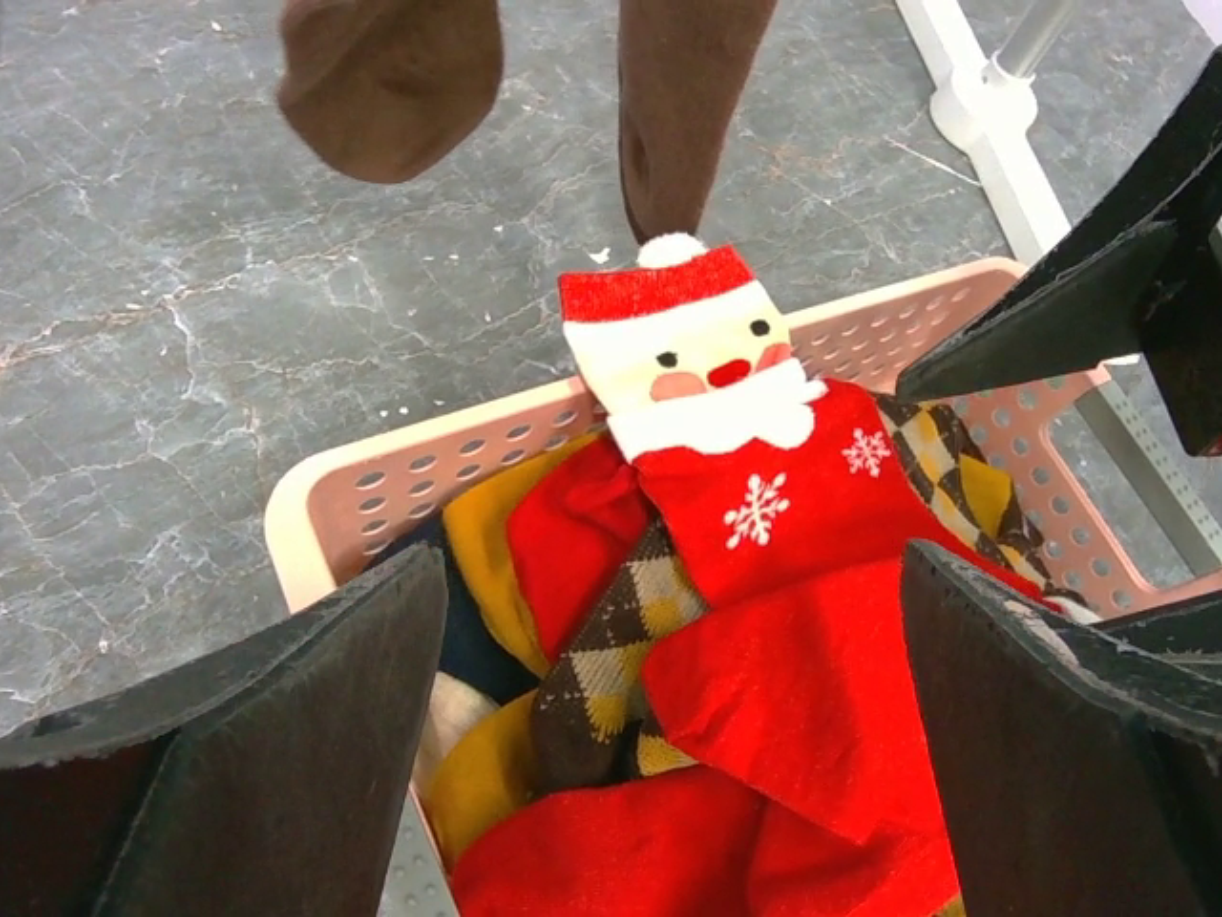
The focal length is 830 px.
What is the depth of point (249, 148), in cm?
34.4
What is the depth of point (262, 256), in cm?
32.4
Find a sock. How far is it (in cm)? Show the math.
Location: (575, 526)
Endpoints: (516, 506), (613, 574)
Span in the image = √((613 − 516)² + (574 − 506)²) = 118 px
True span ≈ 3.5 cm
Distance = focal length × true span ÷ span in the image = 830 × 3.5 ÷ 118 = 24.6 cm
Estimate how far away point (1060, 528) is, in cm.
34.8
